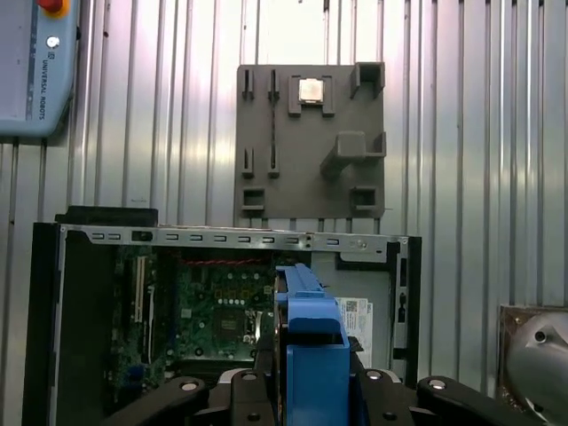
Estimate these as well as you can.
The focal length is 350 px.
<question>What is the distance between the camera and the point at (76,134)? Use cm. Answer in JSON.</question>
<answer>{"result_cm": 50.1}</answer>
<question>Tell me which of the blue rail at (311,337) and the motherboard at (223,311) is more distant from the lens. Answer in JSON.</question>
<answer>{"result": "motherboard"}</answer>
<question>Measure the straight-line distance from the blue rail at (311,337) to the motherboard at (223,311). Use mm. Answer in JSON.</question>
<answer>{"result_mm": 372}</answer>
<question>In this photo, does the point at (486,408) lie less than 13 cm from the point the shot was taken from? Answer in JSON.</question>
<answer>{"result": true}</answer>
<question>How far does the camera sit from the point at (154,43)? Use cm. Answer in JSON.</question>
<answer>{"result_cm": 50.7}</answer>
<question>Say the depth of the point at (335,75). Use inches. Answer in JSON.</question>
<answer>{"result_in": 19.6}</answer>
